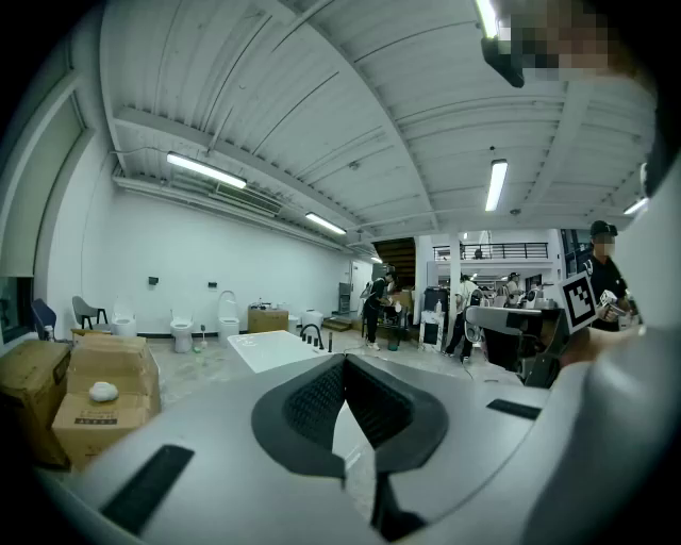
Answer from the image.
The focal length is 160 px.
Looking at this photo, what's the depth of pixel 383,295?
11.0 feet
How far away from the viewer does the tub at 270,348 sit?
5.8 feet
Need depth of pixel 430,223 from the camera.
11.7 feet
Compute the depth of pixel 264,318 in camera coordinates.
9.2 feet
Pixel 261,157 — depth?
6.1 feet
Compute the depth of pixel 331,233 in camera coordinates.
15.8 feet
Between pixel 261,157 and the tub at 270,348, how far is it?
8.5 feet
